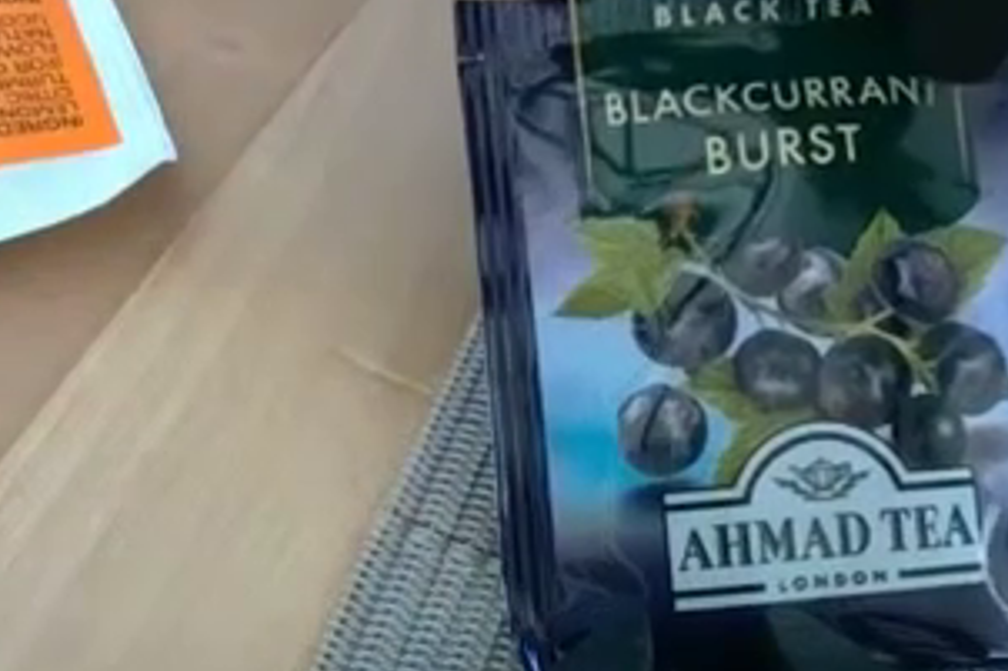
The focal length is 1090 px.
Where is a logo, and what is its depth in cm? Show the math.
Position in the image: (836, 525)
Opposite edges: (665, 526), (977, 497)
Apparent size = √((977 − 665)² + (526 − 497)²) = 313 px
True size ≈ 3.2 cm
Distance from the camera = focal length × true size ÷ apparent size = 1090 × 3.2 ÷ 313 = 11.1 cm
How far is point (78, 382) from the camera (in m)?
0.111
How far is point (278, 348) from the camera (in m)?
0.116
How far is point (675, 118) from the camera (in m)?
0.113
